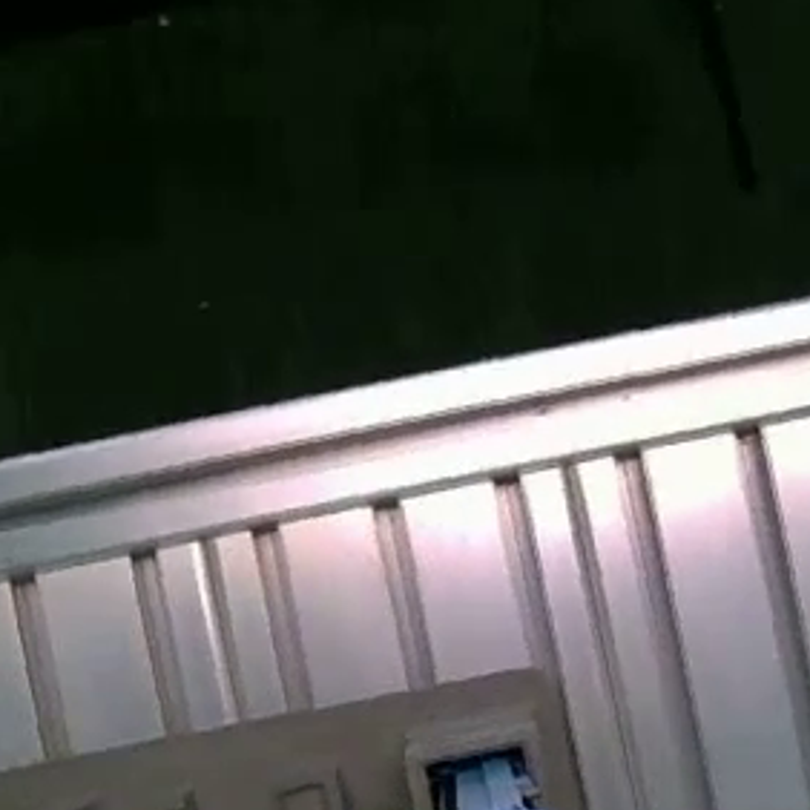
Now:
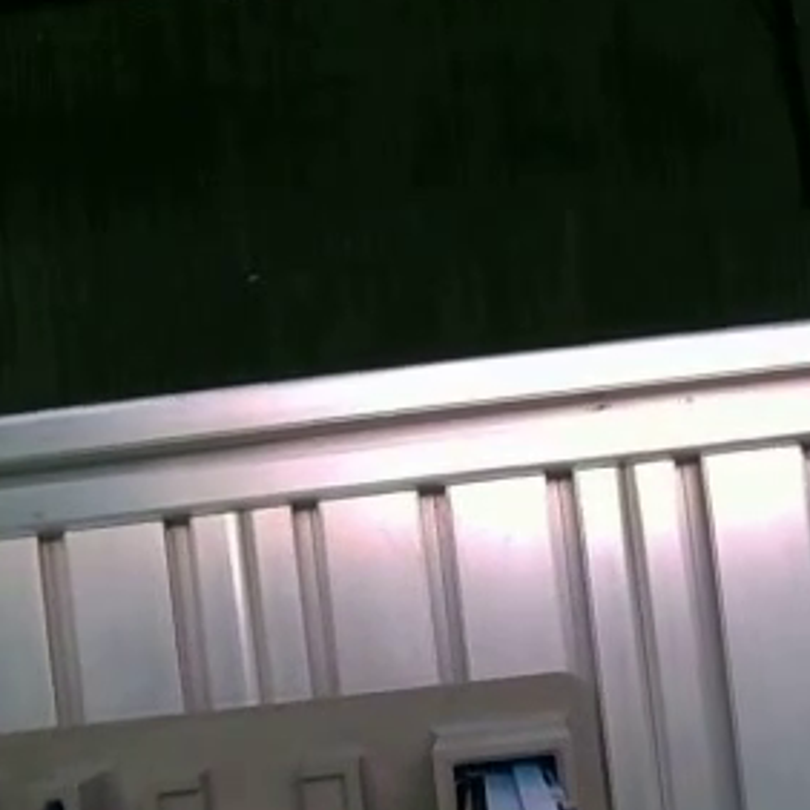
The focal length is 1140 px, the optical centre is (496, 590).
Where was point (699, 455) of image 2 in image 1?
[639, 449]
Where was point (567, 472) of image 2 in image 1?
[514, 477]
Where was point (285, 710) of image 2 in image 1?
[262, 727]
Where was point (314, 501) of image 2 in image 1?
[274, 524]
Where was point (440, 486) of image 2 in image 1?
[394, 500]
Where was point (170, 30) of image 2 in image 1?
[103, 67]
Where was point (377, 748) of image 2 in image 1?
[353, 755]
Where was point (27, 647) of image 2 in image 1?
[8, 687]
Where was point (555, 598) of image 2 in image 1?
[513, 598]
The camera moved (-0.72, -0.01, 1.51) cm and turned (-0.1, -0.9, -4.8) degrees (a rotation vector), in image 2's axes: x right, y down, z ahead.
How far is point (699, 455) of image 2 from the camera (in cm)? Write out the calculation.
Match in image 1: (639, 449)
Lens distortion: small
With the camera's turn undone = (639, 449) rotated by (0.1, 0.9, 4.8) degrees = (669, 460)
Shift in x = 669 - 699 = -30 px
Pixels from centre = 669 - 496 = 173 px
Depth = (focal length × move right - pixels from centre × move ahead) / shift = (1140 × (-0.72) - 173 × 1.51) / (-30) = (-820.8 - 261.23) / (-30) = -1082.03 / (-30) = 36.1 cm
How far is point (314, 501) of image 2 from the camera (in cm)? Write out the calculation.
Match in image 1: (274, 524)
Lens distortion: small
With the camera's turn undone = (274, 524) rotated by (0.1, 0.9, 4.8) degrees = (299, 505)
Shift in x = 299 - 314 = -15 px
Pixels from centre = 299 - 496 = -197 px
Depth = (focal length × move right - pixels from centre × move ahead) / shift = (1140 × (-0.72) - (-197) × 1.51) / (-15) = (-820.8 - (-297.47)) / (-15) = -523.33 / (-15) = 34.9 cm
